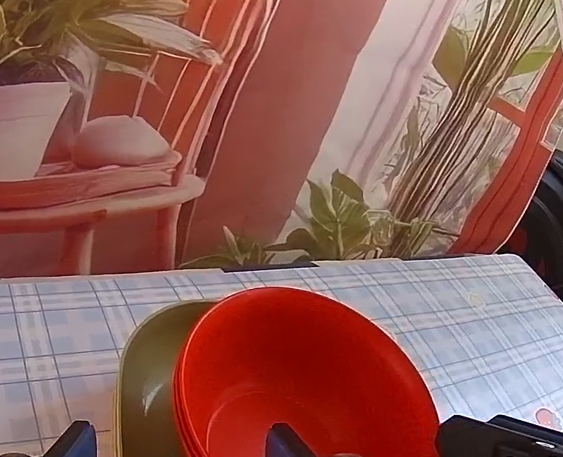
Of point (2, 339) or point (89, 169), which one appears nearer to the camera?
point (2, 339)

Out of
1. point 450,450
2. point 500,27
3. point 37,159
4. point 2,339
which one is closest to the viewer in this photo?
point 450,450

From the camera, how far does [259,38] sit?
1.423 ft

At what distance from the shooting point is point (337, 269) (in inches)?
17.00

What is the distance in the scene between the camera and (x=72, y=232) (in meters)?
0.463

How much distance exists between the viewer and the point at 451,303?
446 millimetres

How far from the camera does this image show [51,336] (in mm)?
270

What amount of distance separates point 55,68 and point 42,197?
116 millimetres

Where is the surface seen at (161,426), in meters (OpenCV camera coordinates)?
(-0.046, 0.078, 0.199)

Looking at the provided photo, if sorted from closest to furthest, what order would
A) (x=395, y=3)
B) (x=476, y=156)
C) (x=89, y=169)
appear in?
(x=89, y=169) < (x=395, y=3) < (x=476, y=156)

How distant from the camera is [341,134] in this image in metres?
0.558

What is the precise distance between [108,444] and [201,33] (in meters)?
0.312

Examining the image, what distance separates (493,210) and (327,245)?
10.63 inches

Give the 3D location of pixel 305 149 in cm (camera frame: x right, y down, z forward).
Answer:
(2.6, -8.1, 55.1)

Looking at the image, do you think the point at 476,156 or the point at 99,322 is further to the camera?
the point at 476,156

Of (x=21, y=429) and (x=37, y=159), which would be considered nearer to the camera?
(x=21, y=429)

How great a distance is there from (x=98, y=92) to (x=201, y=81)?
0.087 meters

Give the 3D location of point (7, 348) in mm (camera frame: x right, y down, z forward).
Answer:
(-142, 61, 251)

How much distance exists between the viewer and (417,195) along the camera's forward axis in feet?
2.221

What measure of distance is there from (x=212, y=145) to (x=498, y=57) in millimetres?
345

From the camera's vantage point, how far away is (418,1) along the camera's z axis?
478 millimetres

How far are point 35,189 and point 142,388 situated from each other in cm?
26.8

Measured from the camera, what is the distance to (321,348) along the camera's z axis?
0.731ft
